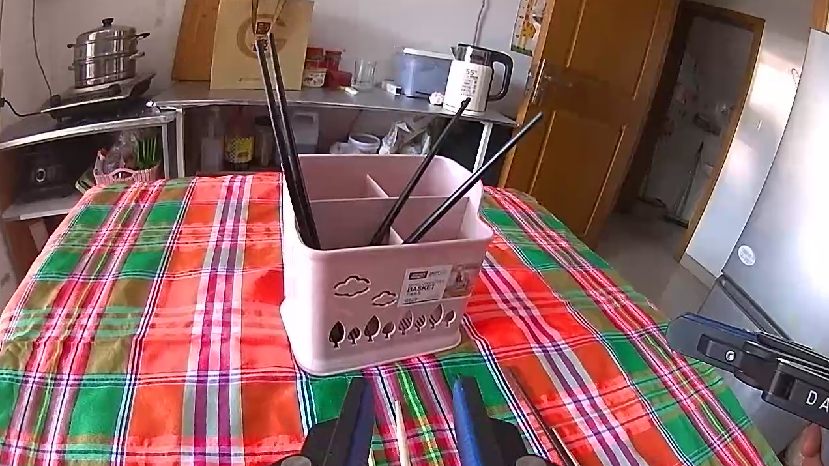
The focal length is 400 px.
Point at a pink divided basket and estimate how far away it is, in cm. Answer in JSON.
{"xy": [358, 307], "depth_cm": 28.0}
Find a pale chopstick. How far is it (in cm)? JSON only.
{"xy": [401, 433], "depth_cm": 26.6}
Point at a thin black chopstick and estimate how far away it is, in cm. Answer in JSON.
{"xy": [412, 183], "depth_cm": 29.2}
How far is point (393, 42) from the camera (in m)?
1.409
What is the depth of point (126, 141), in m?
0.924
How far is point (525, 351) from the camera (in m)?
0.359
